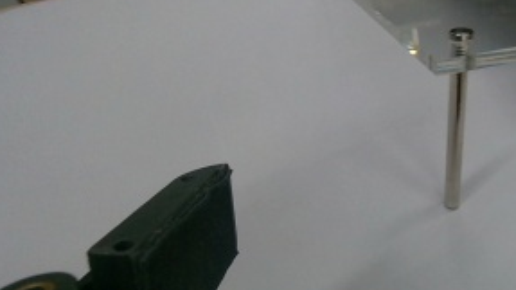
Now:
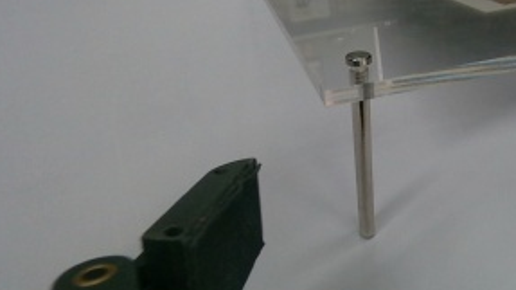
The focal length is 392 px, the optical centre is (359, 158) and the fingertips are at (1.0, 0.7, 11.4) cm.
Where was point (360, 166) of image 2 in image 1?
[453, 138]
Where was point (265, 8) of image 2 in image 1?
out of view
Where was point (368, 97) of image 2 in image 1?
[469, 68]
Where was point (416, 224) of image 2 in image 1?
[497, 197]
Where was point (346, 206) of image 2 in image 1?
[431, 178]
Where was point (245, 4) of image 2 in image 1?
out of view
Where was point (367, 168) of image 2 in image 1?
[459, 139]
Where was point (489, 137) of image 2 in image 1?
out of view
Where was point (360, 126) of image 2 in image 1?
[456, 99]
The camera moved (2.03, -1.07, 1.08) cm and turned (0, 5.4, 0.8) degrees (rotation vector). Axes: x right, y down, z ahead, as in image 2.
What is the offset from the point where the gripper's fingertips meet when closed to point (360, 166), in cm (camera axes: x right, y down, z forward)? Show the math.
Match in image 1: (453, 138)
Lens distortion: small
Without the rotation = (453, 138) rotated by (0, -5.4, -0.8) degrees = (414, 137)
Shift in x = 414 − 360 = 54 px
Pixels from centre = 414 − 359 = 55 px
Depth = (focal length × move right − pixels from centre × move ahead) ÷ shift = (392 × 2.03 − 55 × 1.08) ÷ 54 = (795.76 − 59.4) ÷ 54 = 736.36 ÷ 54 = 13.6 cm
Right of the camera = (x − centre x) × depth ÷ focal length = (360 − 359) × 13.6 ÷ 392 = 0.0 cm
Down from the camera = (y − centre y) × depth ÷ focal length = (166 − 158) × 13.6 ÷ 392 = 0.3 cm
From the fingertips = (right, down, depth) − fingertips = (0.0, 0.3, 13.6) − (1.0, 0.7, 11.4) = (-1.0, -0.4, 2.2) cm
If I closed now, would that point be between the fingertips? no
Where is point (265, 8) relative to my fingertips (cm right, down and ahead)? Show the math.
Match in image 1: out of view, so can't triangulate
Estimated depth ≈ 26.9 cm
Right of the camera = (x − centre x) × depth ÷ focal length = (265 − 359) × 26.9 ÷ 392 = -6.5 cm
Down from the camera = (y − centre y) × depth ÷ focal length = (8 − 158) × 26.9 ÷ 392 = -10.3 cm
From the fingertips = (right, down, depth) − fingertips = (-6.5, -10.3, 26.9) − (1.0, 0.7, 11.4) = (-7.5, -11.0, 15.5) cm
If I closed now, would that point be between the fingertips? no
